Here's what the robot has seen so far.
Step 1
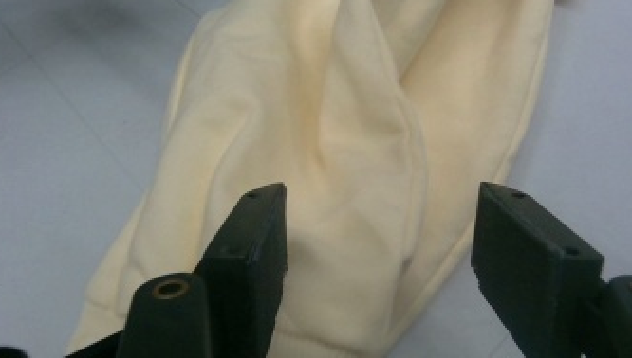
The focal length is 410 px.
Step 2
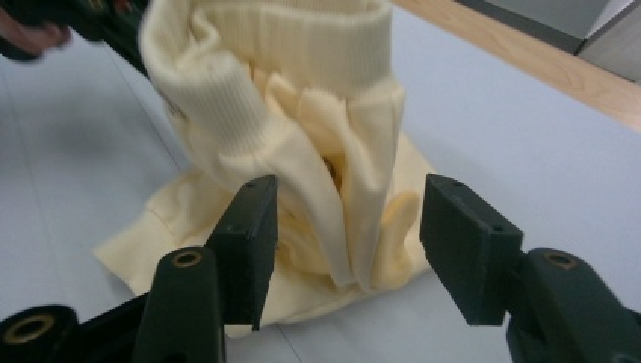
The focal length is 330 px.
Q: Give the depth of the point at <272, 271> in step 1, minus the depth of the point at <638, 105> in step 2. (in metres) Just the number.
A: -0.217
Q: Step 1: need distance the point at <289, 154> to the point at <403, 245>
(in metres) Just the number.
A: 0.056
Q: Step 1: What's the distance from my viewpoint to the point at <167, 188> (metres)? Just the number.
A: 0.140
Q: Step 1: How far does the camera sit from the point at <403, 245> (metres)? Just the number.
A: 0.122
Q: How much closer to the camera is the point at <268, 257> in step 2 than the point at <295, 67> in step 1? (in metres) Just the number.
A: 0.082
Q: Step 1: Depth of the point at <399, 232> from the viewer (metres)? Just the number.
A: 0.123
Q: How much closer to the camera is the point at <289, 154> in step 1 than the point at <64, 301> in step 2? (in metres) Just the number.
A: 0.037
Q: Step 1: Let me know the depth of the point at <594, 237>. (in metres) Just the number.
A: 0.156
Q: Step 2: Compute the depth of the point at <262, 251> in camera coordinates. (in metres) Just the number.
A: 0.079
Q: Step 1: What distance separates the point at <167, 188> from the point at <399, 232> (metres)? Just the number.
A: 0.077
